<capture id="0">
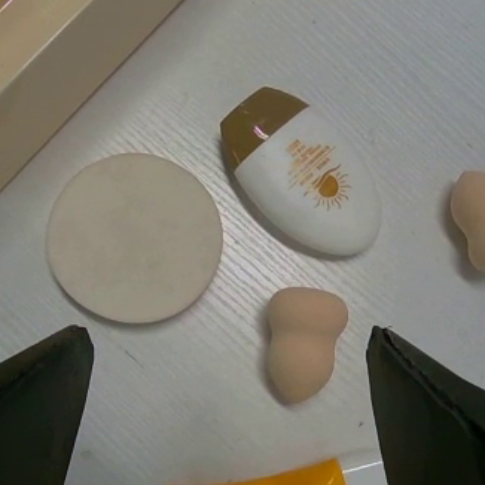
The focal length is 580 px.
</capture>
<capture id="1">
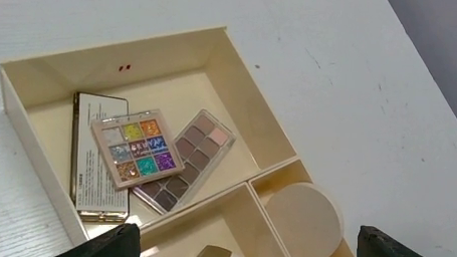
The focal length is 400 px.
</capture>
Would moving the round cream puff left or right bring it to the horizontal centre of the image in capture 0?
right
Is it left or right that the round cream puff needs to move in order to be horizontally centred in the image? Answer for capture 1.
left
